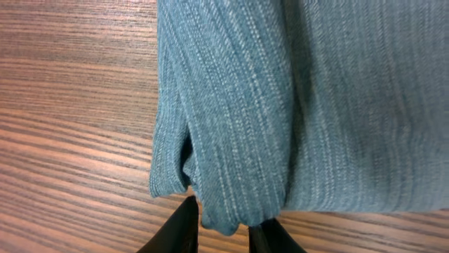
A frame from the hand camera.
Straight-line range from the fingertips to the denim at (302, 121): 4.9cm.
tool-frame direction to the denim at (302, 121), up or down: Up.
